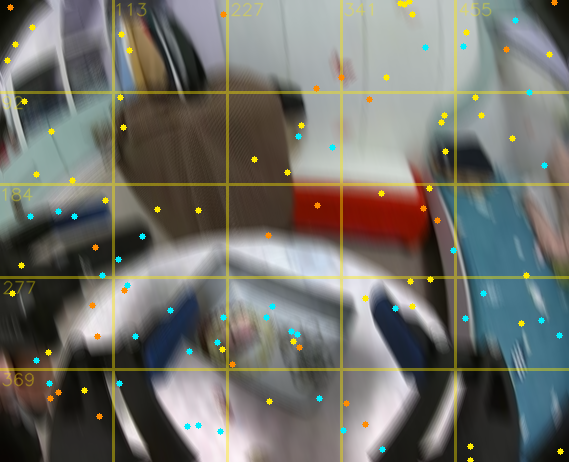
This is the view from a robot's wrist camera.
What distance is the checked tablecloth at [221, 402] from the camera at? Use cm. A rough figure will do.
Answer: approx. 16 centimetres
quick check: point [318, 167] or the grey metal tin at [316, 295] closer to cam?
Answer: the grey metal tin at [316, 295]
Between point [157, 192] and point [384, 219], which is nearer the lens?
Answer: point [157, 192]
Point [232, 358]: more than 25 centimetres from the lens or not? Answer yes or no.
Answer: no
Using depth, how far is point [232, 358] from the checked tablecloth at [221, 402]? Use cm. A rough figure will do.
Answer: approx. 5 centimetres
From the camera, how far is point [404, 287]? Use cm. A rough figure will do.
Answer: approx. 95 centimetres
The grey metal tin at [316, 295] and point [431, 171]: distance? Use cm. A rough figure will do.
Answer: approx. 109 centimetres
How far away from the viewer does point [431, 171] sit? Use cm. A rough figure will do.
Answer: approx. 91 centimetres
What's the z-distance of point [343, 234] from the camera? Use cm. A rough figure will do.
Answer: approx. 115 centimetres
